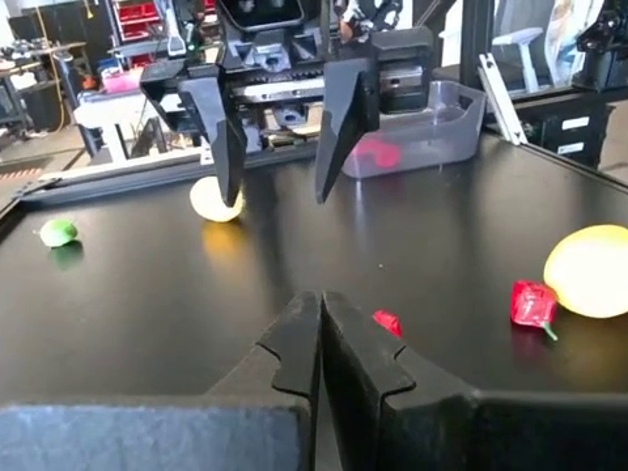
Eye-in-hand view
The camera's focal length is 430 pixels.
Estimate depth: the point at (177,228). [millimetres] Digits only.
495
how far away is the point at (90,340) from the camera in this shot
[millimetres] Digits only.
328
Tell me how far into the scene the point at (585,32) sits, measured from the camera. [millimetres] Digits only.
719
Which is the far one, the point at (610,314) or the point at (15,225)?
point at (15,225)
Depth estimate for the point at (225,54), please. [millimetres] Digits only.
260
